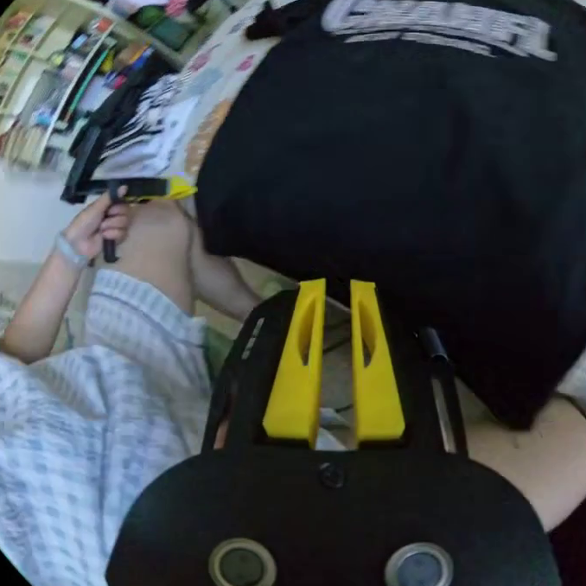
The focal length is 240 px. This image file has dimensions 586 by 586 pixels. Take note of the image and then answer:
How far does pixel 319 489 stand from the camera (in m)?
0.042

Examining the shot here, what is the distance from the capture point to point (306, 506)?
3.9 centimetres

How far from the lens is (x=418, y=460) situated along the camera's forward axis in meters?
0.042

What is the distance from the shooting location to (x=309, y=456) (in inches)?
1.91

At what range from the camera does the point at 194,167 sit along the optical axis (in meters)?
0.364

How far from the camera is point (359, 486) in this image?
4.1 cm

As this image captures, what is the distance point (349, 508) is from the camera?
3.7 cm

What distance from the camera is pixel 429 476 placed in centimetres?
3.9

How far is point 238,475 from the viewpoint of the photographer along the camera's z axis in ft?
0.153
